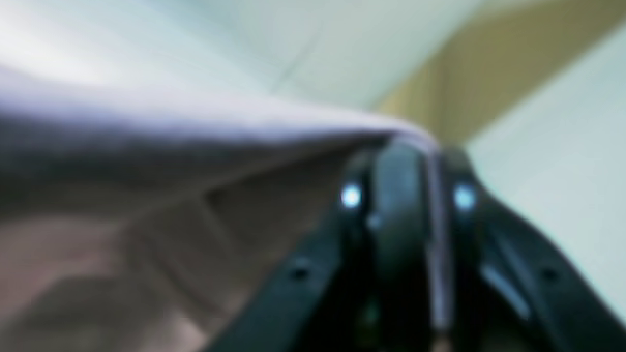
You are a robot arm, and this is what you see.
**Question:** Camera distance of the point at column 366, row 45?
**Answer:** 0.609 meters, roughly.

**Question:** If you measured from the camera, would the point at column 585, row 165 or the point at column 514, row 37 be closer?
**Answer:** Going with the point at column 585, row 165.

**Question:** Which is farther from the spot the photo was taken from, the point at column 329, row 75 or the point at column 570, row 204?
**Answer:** the point at column 329, row 75

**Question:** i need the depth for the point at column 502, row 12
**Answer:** It's 0.787 meters away.

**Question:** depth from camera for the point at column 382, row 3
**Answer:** Roughly 0.570 meters.

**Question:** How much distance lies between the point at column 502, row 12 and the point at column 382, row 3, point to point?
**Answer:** About 0.301 meters.

